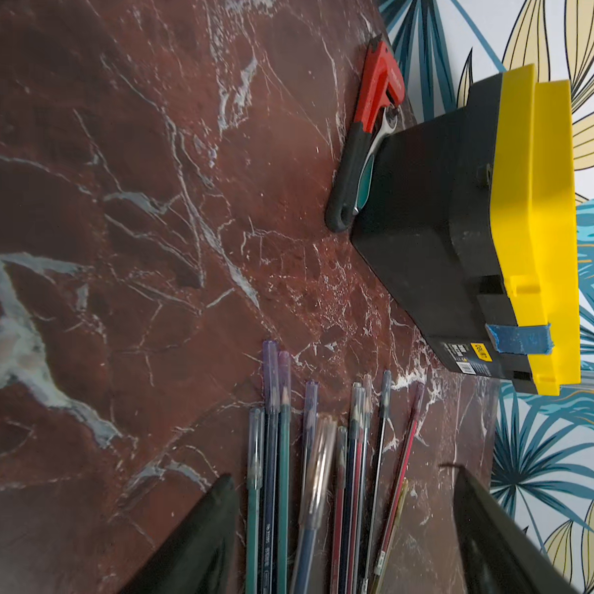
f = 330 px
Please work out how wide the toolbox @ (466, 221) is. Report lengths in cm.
17.6 centimetres or so.

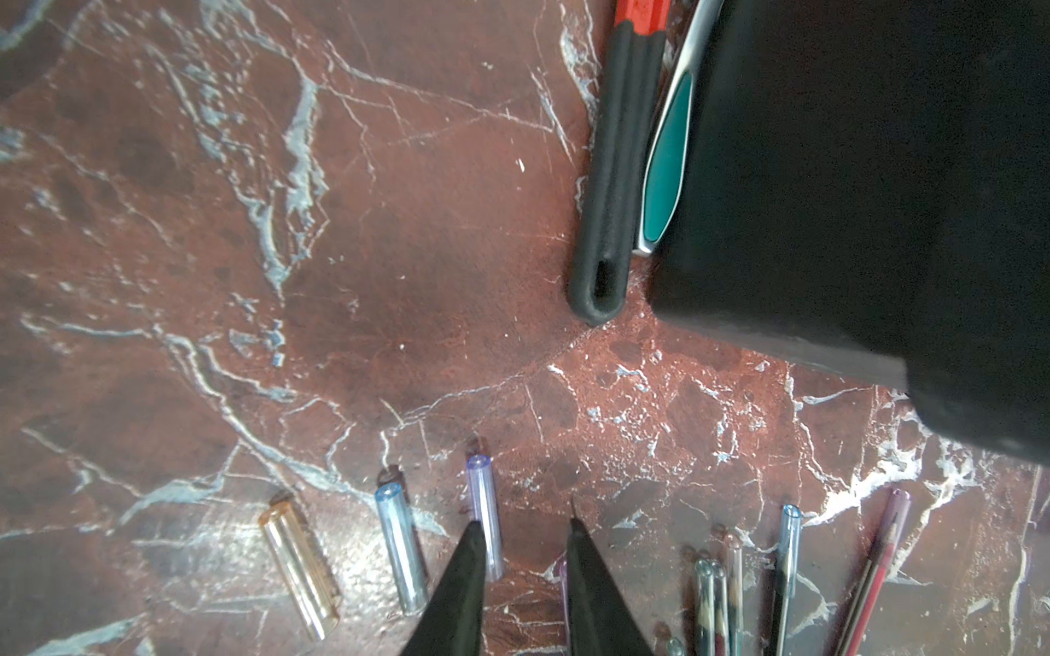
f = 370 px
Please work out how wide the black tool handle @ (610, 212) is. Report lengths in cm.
2.1 centimetres or so.

